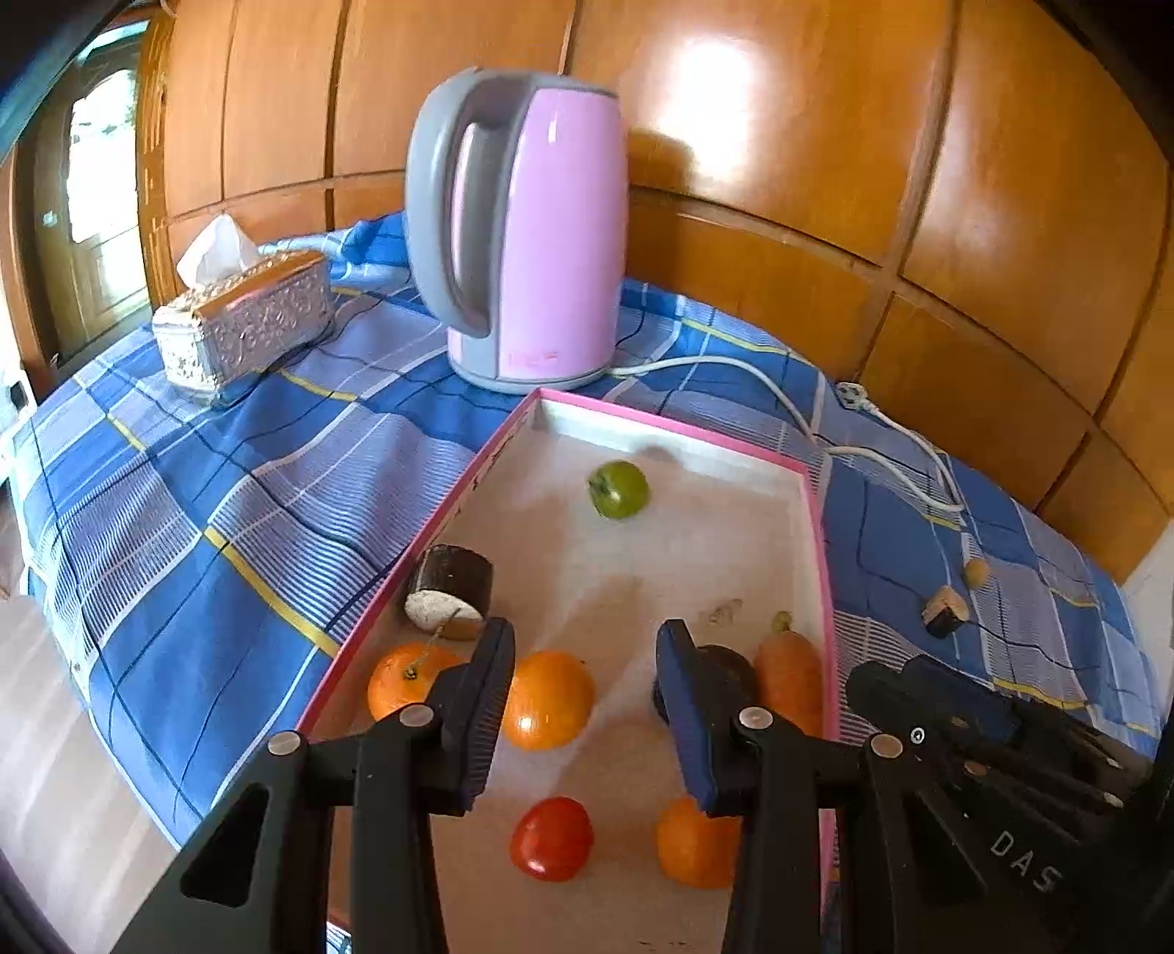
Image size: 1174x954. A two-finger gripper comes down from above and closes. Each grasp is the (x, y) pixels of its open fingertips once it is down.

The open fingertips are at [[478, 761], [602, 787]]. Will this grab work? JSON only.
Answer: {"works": false, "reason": "slips"}

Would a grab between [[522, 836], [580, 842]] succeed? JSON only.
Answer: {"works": false, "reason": "too_narrow"}

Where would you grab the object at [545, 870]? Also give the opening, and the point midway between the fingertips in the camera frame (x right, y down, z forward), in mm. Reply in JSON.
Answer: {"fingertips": [[506, 792], [600, 889]], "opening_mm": 49, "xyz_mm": [-11, 114, 125]}

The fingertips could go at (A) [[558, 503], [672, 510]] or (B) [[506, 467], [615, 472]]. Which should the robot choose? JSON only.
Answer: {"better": "A", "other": "misses"}

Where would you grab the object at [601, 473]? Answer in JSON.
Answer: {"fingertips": [[549, 481], [679, 531]]}

